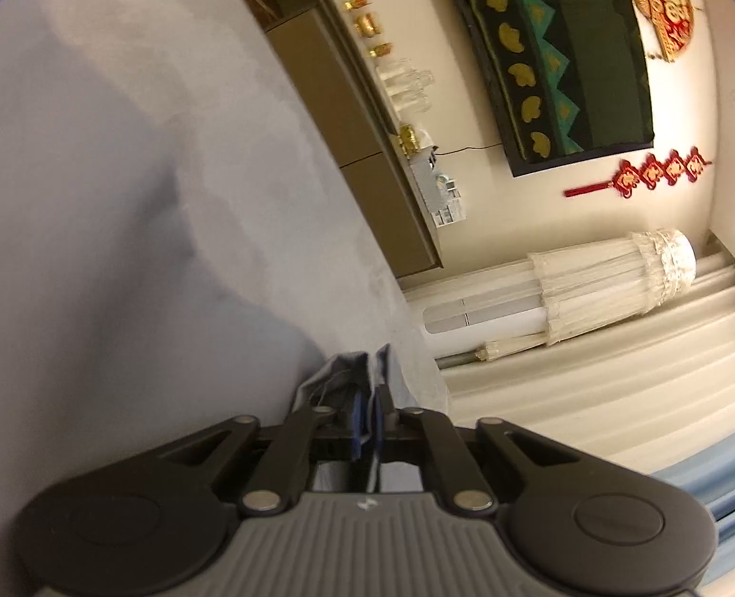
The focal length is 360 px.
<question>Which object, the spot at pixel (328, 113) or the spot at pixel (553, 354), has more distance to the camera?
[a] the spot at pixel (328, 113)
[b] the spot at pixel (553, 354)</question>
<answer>[b]</answer>
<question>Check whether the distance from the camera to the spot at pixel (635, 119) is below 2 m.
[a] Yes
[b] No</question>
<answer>[a]</answer>
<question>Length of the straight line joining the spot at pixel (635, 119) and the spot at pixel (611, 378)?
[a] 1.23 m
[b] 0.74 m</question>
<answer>[a]</answer>
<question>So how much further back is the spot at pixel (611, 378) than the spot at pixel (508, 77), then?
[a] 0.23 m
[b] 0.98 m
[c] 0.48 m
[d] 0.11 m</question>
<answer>[a]</answer>
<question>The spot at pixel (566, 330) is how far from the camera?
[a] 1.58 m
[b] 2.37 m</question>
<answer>[a]</answer>
